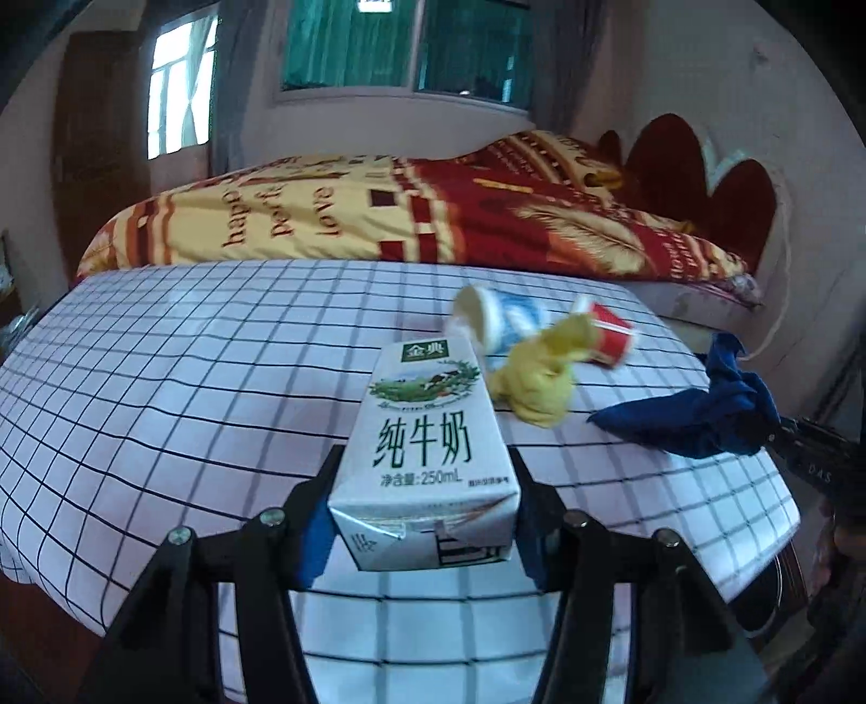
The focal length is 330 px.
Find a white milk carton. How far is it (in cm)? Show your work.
Position in the image: (427, 449)
Edge pixels: (332, 486), (502, 436)
Size in the image = √((502 − 332)² + (486 − 436)²) = 177 px
Physical size ≈ 5.3 cm
Depth = focal length × physical size ÷ size in the image = 330 × 5.3 ÷ 177 = 9.9 cm
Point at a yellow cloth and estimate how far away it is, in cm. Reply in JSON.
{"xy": [541, 379], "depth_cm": 23.2}
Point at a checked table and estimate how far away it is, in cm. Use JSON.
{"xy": [163, 379], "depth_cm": 25.1}
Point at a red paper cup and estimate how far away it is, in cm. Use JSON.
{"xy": [608, 333], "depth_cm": 30.1}
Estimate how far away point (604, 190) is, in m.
1.098
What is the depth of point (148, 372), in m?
0.254
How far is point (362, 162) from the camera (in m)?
1.079
